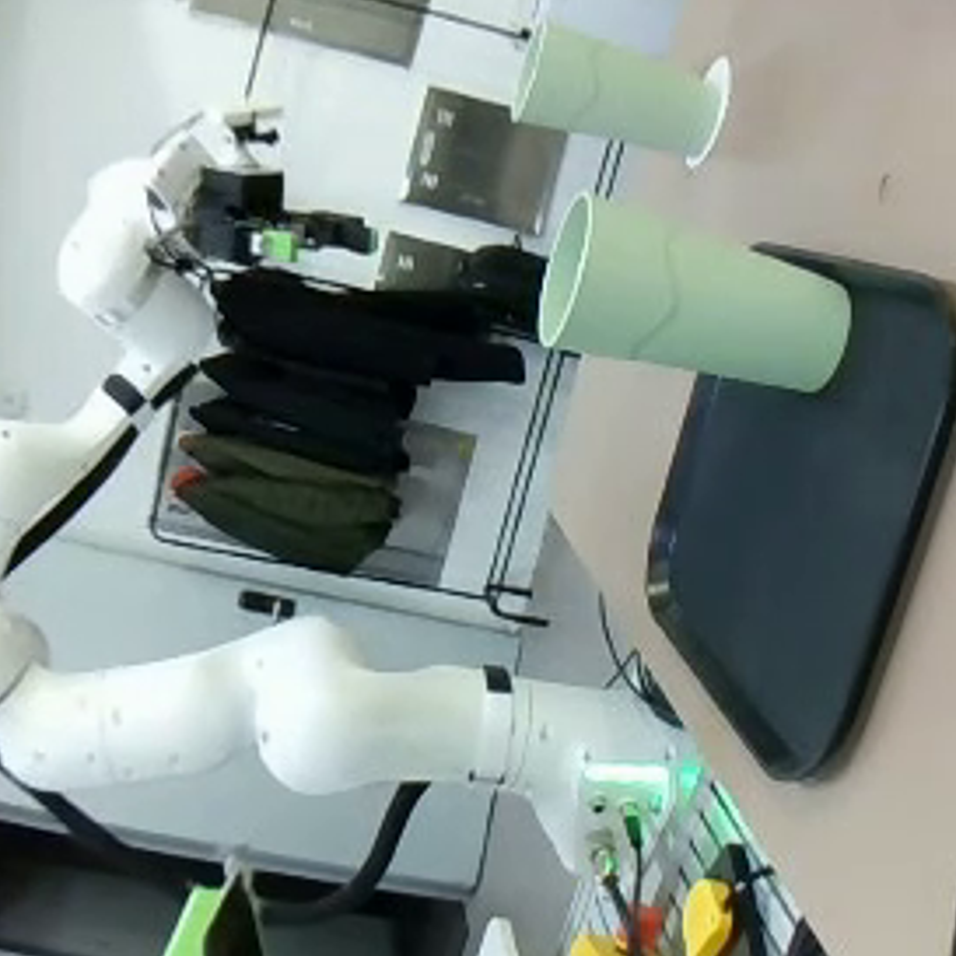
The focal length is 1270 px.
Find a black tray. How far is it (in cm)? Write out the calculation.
Pixel: (793, 516)
Edges: (725, 715), (874, 267)
Apparent size = √((874 − 725)² + (715 − 267)²) = 472 px
Actual size ≈ 26.5 cm
Distance from the camera = focal length × actual size ÷ apparent size = 1270 × 26.5 ÷ 472 = 71.3 cm
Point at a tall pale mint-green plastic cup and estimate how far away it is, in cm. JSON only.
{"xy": [646, 288], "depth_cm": 63.4}
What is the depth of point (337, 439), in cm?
430.9
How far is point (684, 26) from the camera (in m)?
1.147
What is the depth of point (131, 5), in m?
3.952
